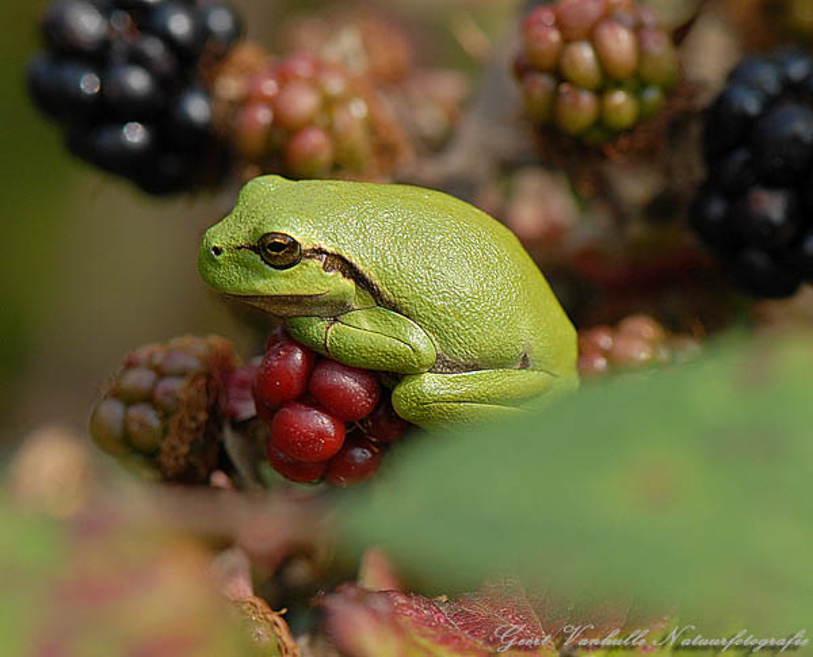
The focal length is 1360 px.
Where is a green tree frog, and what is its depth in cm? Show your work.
Position in the image: (399, 293)
Edge pixels: (228, 217), (575, 371)
Span in pixels = √((575 − 228)² + (371 − 217)²) = 380 px
Real span ≈ 3.3 cm
Distance from the camera = focal length × real span ÷ span in pixels = 1360 × 3.3 ÷ 380 = 11.8 cm
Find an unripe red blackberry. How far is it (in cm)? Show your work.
Position in the image: (302, 119)
Edge pixels: (216, 95), (390, 142)
Span in pixels = √((390 − 216)² + (142 − 95)²) = 180 px
Real span ≈ 2.0 cm
Distance from the camera = focal length × real span ÷ span in pixels = 1360 × 2.0 ÷ 180 = 15.1 cm
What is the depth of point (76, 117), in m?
0.15
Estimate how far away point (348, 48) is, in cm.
18.8
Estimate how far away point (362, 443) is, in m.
0.12
